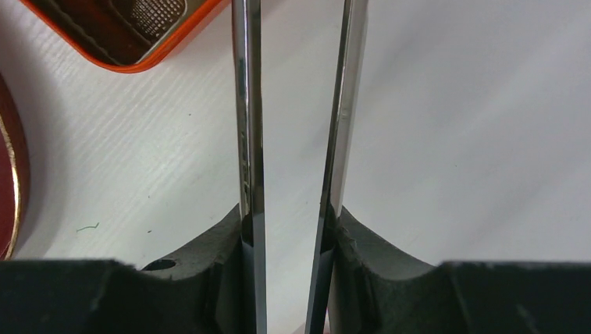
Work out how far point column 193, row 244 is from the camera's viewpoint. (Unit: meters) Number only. 0.090
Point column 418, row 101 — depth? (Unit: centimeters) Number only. 22.5
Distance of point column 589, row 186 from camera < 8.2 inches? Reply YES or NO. NO.
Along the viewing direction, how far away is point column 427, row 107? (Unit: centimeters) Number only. 22.8
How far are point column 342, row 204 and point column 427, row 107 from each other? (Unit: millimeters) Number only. 90
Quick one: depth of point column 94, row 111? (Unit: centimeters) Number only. 20.1
